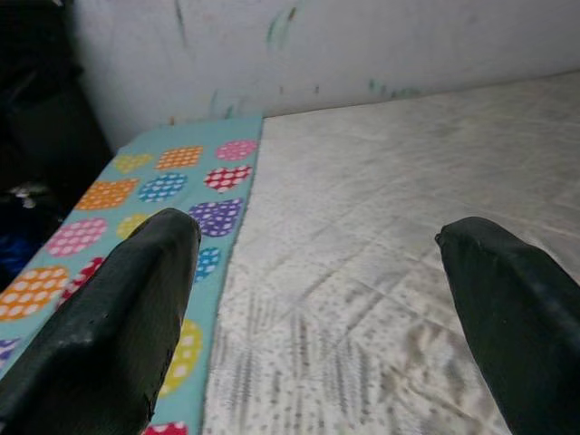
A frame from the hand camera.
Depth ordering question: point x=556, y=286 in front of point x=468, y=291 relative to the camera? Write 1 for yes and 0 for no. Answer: 1
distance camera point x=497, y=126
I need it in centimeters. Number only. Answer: 97.9
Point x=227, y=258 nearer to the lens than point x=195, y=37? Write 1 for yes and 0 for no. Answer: 1
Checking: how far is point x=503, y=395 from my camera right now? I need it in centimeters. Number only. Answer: 7.7
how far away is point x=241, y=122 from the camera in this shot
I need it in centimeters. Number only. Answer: 126.5
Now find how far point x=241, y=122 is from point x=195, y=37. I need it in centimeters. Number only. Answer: 30.4
